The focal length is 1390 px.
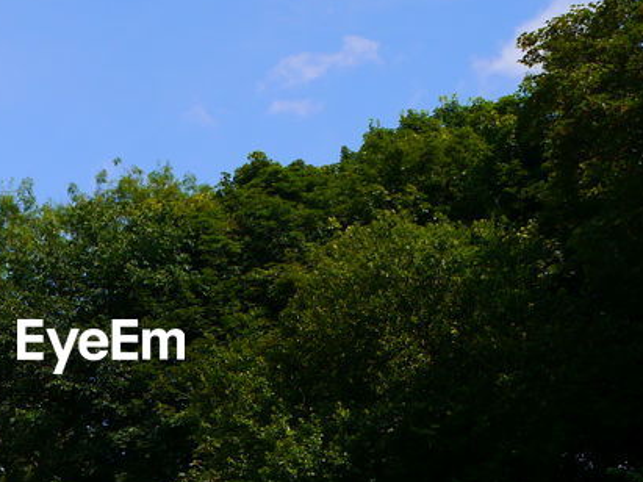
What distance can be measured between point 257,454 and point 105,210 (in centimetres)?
1883

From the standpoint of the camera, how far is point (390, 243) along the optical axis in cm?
3236

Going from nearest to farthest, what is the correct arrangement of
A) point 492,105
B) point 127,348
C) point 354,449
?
point 354,449, point 127,348, point 492,105

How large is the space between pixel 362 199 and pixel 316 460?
861 inches

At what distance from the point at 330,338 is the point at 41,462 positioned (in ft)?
46.7

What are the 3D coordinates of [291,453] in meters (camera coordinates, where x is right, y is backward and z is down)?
(-0.54, -24.77, 3.81)

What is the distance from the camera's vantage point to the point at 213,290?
42.1 m

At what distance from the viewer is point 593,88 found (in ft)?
78.2

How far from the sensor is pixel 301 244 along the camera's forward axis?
147 feet

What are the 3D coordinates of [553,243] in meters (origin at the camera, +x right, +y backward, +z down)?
(4.37, -26.53, 0.06)

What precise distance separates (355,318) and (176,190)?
977 inches

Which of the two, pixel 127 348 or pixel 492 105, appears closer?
pixel 127 348

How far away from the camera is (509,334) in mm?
24392

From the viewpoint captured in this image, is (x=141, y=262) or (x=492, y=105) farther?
(x=492, y=105)

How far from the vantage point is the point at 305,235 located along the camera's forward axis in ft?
150

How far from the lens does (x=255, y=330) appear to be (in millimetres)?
38847

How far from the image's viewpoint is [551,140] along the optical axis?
2448cm

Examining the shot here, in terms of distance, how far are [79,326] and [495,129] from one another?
15153mm

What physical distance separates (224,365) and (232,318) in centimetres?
492

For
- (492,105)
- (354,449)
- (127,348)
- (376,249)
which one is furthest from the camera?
(492,105)

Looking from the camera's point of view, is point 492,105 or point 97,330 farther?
point 492,105

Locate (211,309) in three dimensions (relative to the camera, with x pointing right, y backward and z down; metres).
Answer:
(-3.31, -41.72, 2.06)

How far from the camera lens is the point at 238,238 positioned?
45367 millimetres
